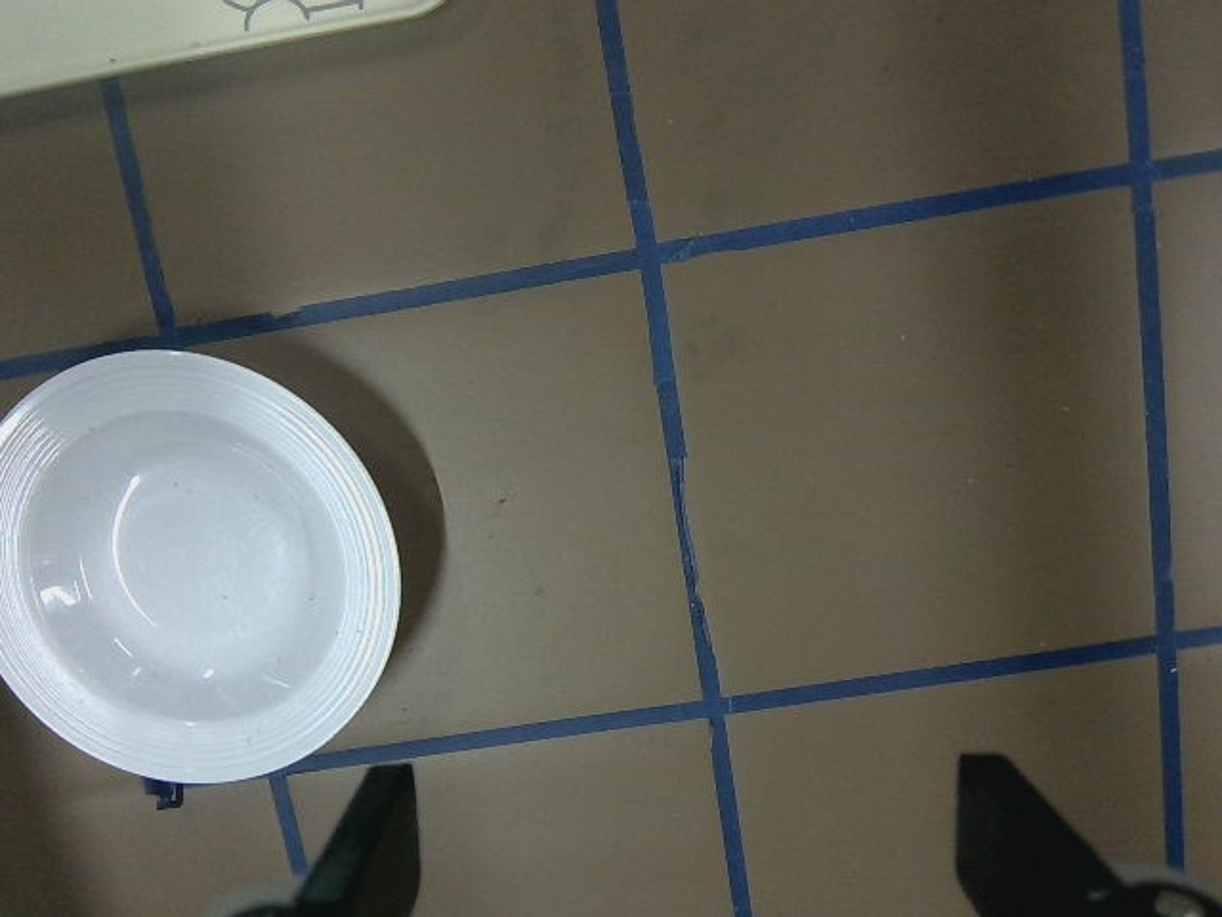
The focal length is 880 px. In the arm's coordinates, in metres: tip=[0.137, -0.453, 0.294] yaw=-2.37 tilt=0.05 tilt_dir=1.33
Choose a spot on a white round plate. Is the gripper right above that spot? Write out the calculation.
White round plate: at (201, 558)
Where the gripper would land: (665, 501)
Gap right in the picture ≈ -0.244 m
Gap up in the picture ≈ -0.028 m
Picture right, in the arm's axes = (cos(yaw), sin(yaw)) = (cos(-2.37), sin(-2.37)) = (-0.717, -0.697)
Picture up, in the arm's axes = (-sin(yaw), cos(yaw)) = (0.697, -0.717)
Move = gap right * picture right + gap up * picture up = -0.244 * (-0.717, -0.697) + (-0.028) * (0.697, -0.717) = (0.155, 0.190) m
New position = tip + move = (0.137, -0.453) + (0.155, 0.190) = (0.292, -0.263) m
Distance to move = sqrt(0.155^2 + 0.190^2) = 0.245 m
Lined up (within 0.02 m)? 0.245 >= 0.02, so no
